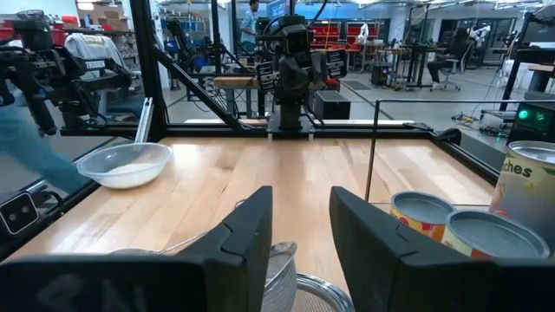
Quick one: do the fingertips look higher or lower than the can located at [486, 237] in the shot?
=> Higher
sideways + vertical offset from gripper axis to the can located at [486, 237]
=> Right by 15.8 centimeters and down by 8.5 centimeters
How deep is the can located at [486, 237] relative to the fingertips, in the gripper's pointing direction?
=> 9.1 centimeters
